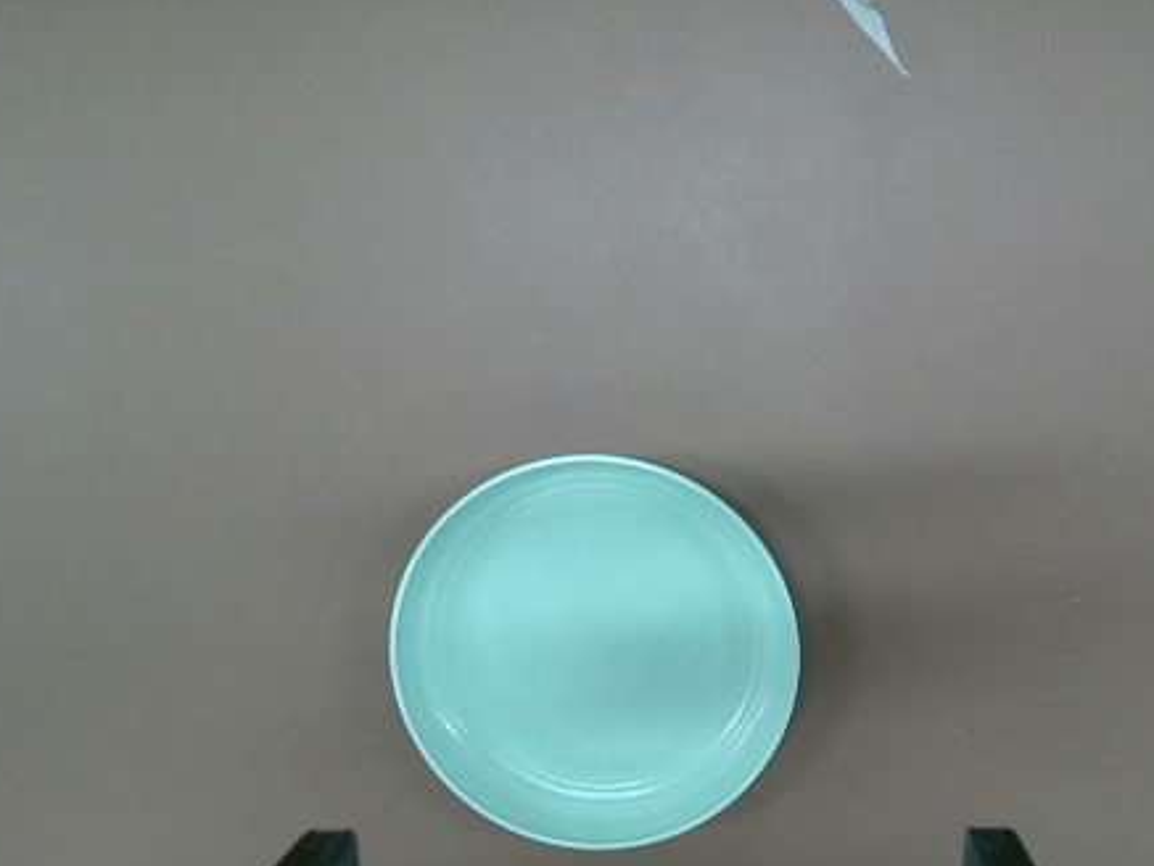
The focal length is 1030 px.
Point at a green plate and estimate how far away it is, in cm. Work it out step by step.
Pixel: (595, 624)
Edges: (392, 653), (798, 653)
Span in the image = 798 - 392 = 406 px
Real span ≈ 19.6 cm
Depth = focal length × real span / span in the image = 1030 × 19.6 / 406 = 49.7 cm
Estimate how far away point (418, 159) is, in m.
0.489
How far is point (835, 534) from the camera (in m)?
0.511
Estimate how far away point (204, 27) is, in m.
0.483
